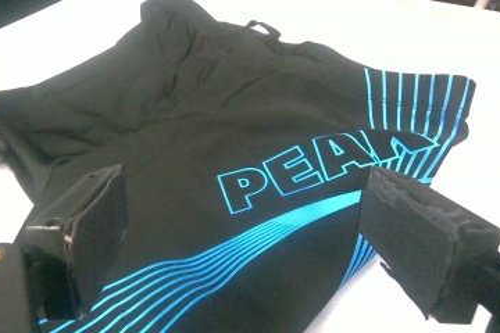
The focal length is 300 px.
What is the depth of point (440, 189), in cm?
19.5
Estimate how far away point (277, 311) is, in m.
0.157
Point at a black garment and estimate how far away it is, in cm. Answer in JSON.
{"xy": [246, 121], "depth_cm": 24.8}
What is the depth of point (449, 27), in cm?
32.5
